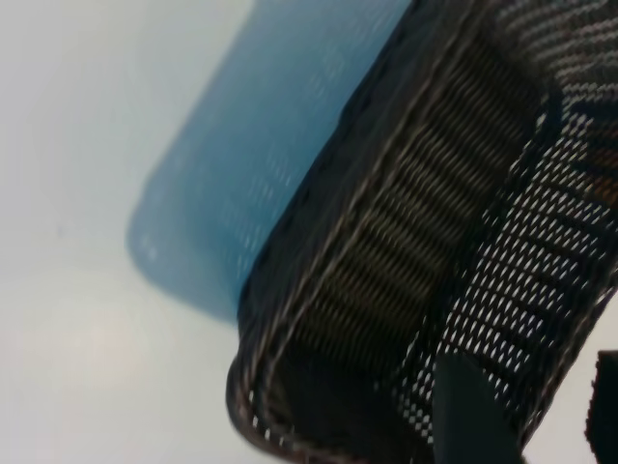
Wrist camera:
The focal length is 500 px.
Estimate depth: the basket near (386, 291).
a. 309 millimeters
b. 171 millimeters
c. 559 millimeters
a
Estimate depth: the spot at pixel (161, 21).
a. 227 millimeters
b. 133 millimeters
a
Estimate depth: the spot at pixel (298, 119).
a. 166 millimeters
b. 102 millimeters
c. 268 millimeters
c
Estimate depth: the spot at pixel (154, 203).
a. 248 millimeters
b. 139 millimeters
a
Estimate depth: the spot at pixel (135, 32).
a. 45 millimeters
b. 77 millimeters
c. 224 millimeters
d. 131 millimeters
c
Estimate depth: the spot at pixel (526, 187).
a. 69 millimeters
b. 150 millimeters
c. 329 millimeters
c
